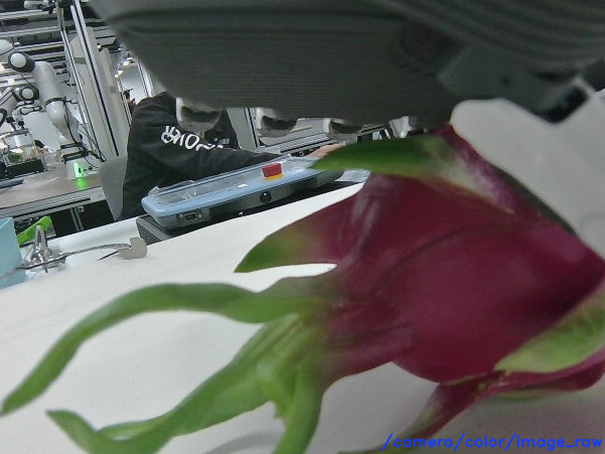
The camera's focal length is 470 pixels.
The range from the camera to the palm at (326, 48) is 8.4 cm.
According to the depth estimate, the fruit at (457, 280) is 13.8 cm from the camera.
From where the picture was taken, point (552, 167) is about 8.5 cm away.
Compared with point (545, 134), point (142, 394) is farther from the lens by 14.8 cm.
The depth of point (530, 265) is 13.4 cm.
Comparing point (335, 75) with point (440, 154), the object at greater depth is point (440, 154).
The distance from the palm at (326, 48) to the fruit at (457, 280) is 8.3 cm.
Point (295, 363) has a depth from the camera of 14.4 cm.
